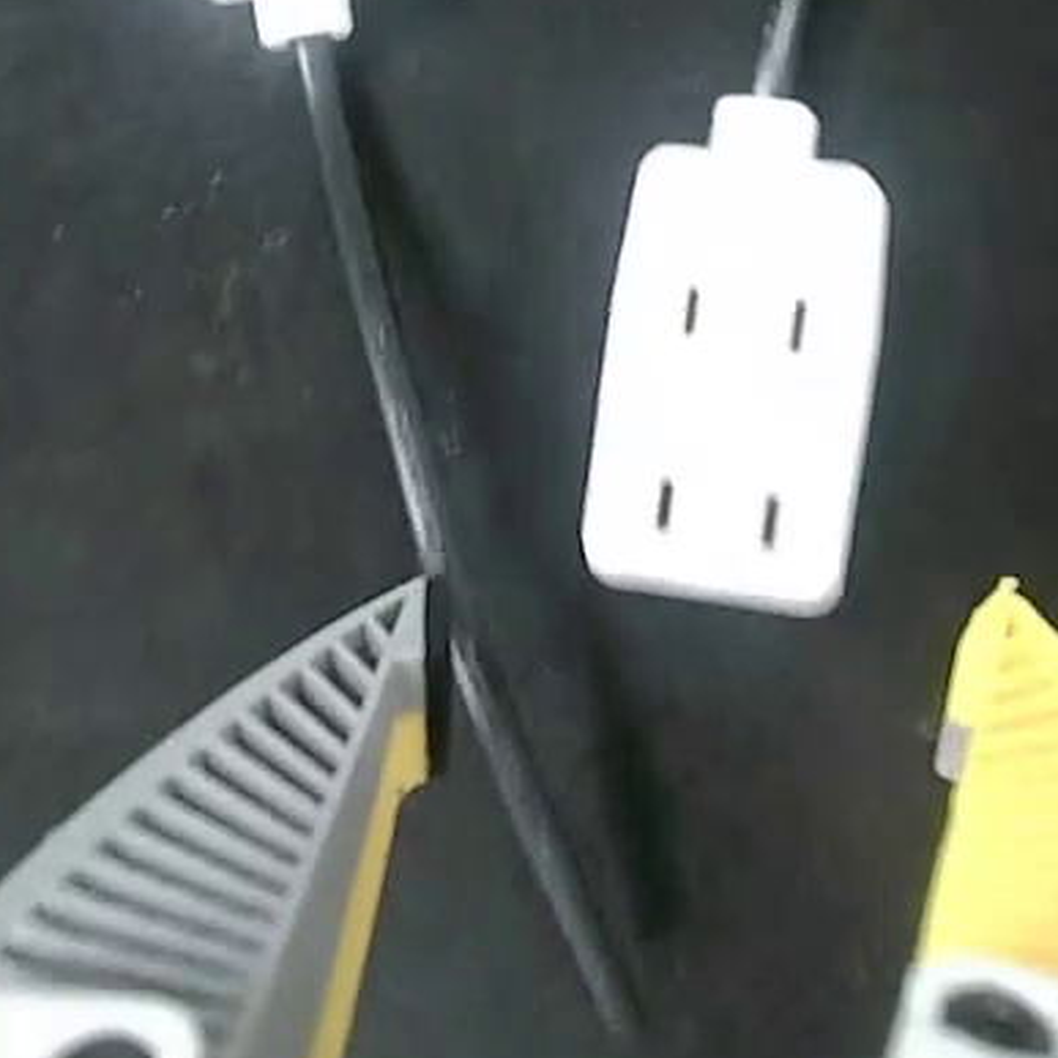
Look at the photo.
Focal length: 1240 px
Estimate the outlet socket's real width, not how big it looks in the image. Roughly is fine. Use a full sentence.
The outlet socket measures 28 millimetres across.

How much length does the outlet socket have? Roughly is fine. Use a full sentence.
From one end to the other, the outlet socket is roughly 55 millimetres.

